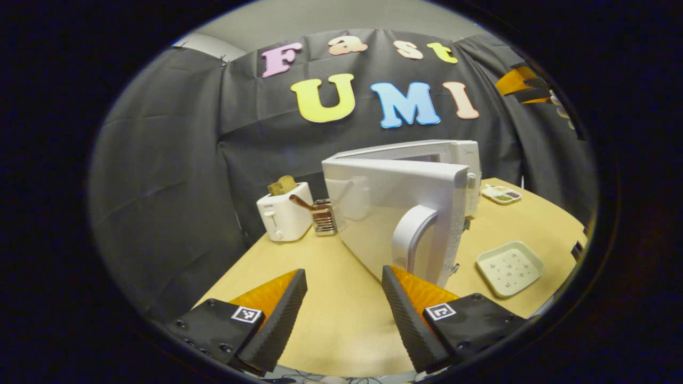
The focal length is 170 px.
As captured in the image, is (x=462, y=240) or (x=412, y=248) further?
(x=462, y=240)

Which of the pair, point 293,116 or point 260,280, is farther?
point 293,116

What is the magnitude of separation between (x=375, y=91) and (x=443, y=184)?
2.918ft

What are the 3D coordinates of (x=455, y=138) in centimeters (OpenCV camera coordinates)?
(64.1, -35.3, 75.7)

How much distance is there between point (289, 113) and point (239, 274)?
82.5 cm

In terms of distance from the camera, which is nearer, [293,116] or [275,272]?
[275,272]

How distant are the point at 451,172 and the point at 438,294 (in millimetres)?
102

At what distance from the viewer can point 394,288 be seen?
104mm

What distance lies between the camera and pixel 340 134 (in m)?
0.785

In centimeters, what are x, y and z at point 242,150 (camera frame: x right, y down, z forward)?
(-52.2, -26.1, 76.7)

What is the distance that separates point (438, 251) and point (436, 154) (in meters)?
0.359

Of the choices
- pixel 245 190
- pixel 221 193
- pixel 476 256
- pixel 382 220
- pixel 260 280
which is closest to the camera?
pixel 382 220

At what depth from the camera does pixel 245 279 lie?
13.40 inches

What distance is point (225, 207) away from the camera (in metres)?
0.732

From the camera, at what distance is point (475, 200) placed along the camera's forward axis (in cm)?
40.8

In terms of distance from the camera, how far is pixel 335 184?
14.34 inches

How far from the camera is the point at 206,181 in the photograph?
2.083 ft

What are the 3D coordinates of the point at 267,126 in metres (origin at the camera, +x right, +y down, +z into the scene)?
(-0.382, -0.396, 0.760)

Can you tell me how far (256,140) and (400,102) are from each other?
0.795 m

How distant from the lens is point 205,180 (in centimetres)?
62.6

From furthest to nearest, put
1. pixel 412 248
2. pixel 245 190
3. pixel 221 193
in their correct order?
1. pixel 245 190
2. pixel 221 193
3. pixel 412 248

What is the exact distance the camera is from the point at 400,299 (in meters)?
0.088

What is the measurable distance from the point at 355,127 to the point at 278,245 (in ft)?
2.241
